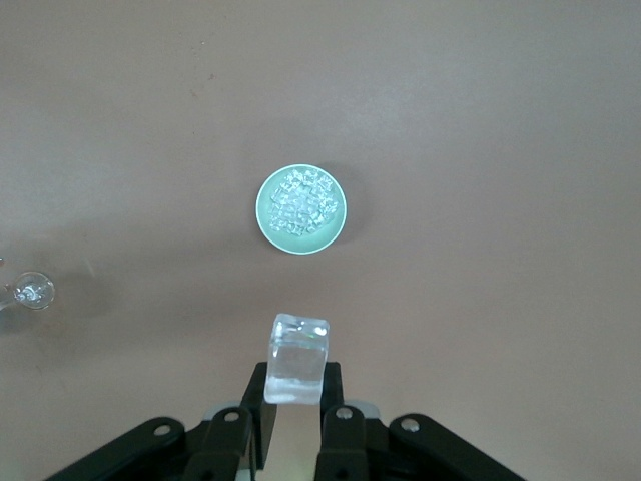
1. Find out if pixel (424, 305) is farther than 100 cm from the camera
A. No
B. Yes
A
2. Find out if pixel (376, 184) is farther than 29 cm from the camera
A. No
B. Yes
B
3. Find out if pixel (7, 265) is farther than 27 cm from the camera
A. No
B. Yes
B
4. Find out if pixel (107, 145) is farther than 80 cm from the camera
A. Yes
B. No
B
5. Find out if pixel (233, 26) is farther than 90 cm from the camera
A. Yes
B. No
B
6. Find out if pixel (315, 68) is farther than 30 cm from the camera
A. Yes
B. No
A
